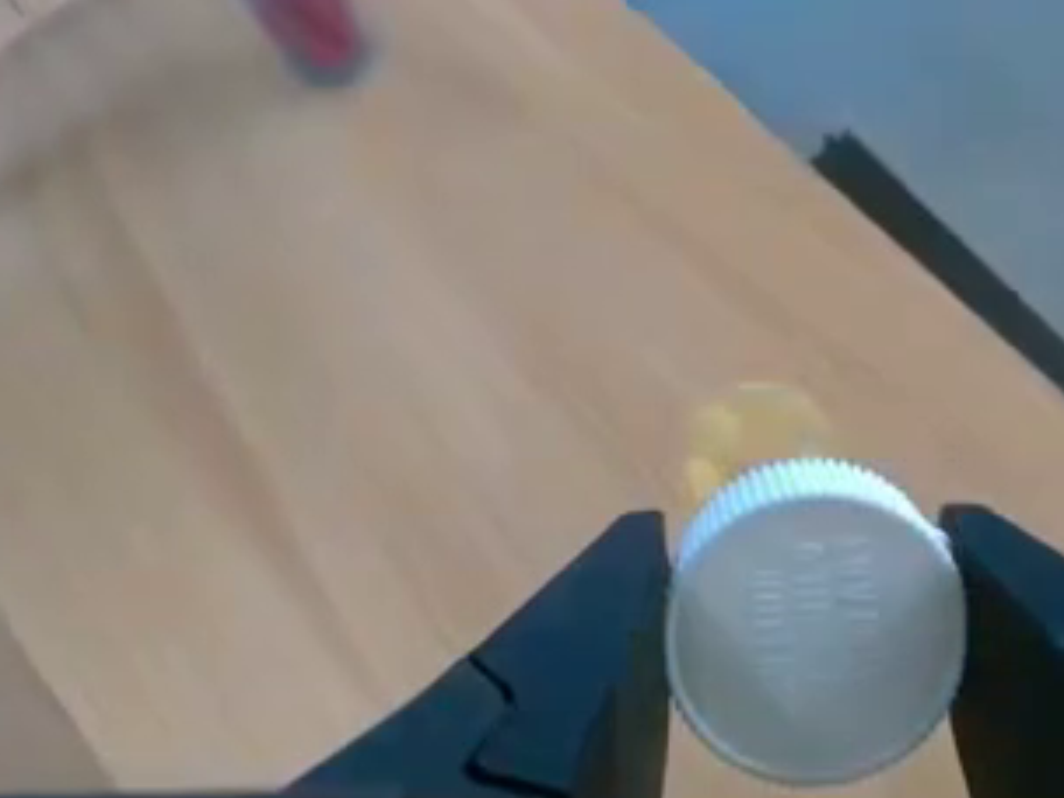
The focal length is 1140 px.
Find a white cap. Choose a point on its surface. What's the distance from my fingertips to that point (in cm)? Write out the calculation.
Where the fingertips would meet: pixel (813, 558), depth ≈ 10.9 cm
White cap: pixel (817, 586), depth ≈ 9.3 cm
Forward = object depth − fingertip depth = 9.3 − 10.9 = -1.6 cm
Right of the fingertips ≈ -0.1 cm
Down from the fingertips ≈ 0.0 cm
Total distance = √(forward² + right² + down²) = √((-1.6)² + (-0.1)² + 0.0²) = 1.6 cm
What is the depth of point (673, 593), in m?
0.092
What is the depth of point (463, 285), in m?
0.259
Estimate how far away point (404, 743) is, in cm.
6.3
